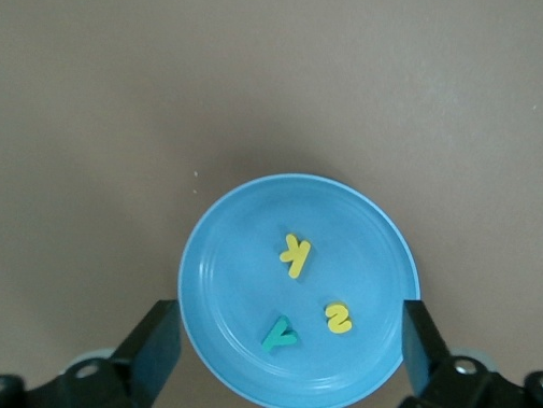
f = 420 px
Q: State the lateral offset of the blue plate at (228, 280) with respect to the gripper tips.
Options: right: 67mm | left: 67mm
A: left: 67mm
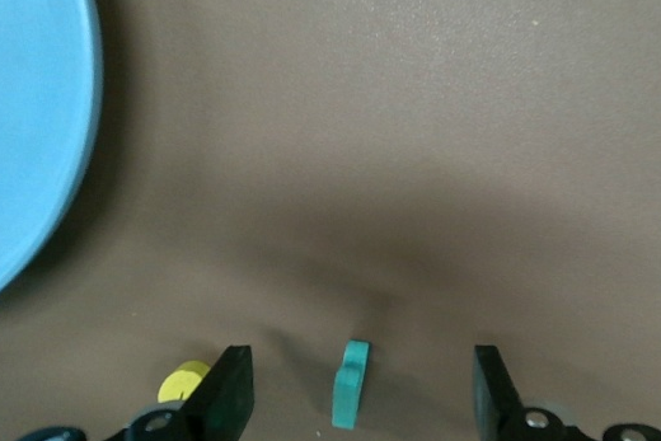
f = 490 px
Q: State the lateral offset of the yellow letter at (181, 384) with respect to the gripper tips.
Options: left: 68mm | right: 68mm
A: left: 68mm
